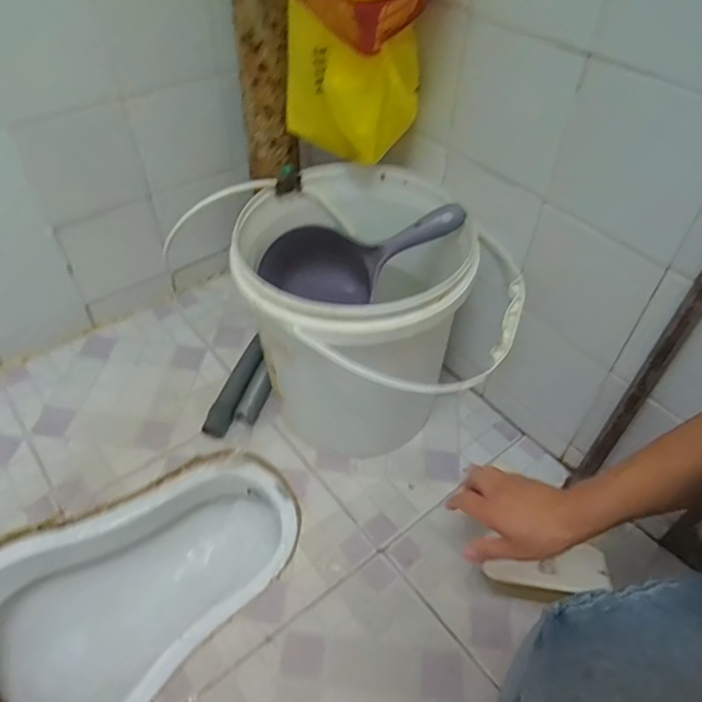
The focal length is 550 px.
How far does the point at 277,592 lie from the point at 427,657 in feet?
0.628

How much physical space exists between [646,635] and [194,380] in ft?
2.433

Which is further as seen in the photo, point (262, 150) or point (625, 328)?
point (262, 150)

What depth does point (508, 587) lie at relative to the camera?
25.33 inches

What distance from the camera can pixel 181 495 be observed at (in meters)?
0.779

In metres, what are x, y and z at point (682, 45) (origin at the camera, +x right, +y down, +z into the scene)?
(0.345, -0.318, 0.571)

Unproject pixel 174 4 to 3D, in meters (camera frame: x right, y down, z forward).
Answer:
(-0.233, -0.458, 0.725)

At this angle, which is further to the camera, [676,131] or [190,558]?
[190,558]

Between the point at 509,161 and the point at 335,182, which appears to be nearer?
the point at 509,161

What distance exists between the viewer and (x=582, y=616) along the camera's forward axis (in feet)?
0.950

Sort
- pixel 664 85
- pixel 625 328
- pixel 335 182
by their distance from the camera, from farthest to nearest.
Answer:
pixel 335 182, pixel 625 328, pixel 664 85

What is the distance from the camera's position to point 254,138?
2.586ft

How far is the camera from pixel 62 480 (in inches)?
29.55

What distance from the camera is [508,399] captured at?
817mm

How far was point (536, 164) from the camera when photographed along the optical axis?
606 mm

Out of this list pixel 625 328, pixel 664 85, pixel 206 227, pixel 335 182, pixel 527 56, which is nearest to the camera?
pixel 664 85

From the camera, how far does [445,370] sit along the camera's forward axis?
0.890m

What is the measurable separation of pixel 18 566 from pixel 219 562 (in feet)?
0.873

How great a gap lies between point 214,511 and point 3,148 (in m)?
0.573

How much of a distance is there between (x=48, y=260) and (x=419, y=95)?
0.588 meters

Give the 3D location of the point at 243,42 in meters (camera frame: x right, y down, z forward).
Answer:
(-0.137, -0.395, 0.702)

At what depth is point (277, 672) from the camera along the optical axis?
1.970ft

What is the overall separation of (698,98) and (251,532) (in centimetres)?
75.2
